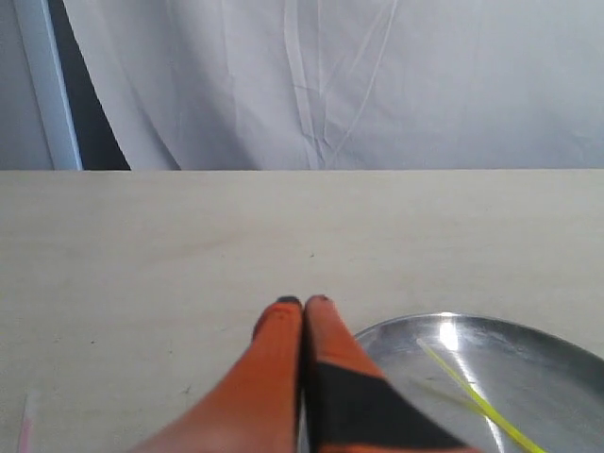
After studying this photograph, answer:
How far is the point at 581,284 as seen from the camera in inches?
18.64

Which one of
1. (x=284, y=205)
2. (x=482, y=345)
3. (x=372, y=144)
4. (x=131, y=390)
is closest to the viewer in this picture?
(x=131, y=390)

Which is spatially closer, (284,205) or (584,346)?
(584,346)

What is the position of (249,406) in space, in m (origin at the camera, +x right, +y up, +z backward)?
(-0.008, -0.030, -0.069)

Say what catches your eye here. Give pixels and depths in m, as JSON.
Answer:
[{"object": "stick", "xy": [472, 391], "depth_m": 0.348}, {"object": "plate", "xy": [552, 373], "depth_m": 0.355}]

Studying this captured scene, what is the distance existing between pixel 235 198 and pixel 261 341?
532mm

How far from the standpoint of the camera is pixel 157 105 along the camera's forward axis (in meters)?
0.78

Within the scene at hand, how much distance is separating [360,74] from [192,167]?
33.8cm

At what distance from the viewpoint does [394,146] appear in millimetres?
854

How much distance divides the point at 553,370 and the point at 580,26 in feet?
2.13

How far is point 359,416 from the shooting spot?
68 mm

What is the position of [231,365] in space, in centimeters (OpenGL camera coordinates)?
(-5.3, -12.4, -36.2)

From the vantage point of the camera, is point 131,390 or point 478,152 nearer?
point 131,390

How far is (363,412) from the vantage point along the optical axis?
2.70 inches

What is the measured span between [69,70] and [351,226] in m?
0.57

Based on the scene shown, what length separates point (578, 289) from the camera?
467mm

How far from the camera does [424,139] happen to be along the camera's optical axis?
2.789 feet

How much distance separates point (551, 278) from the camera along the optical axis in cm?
48.3
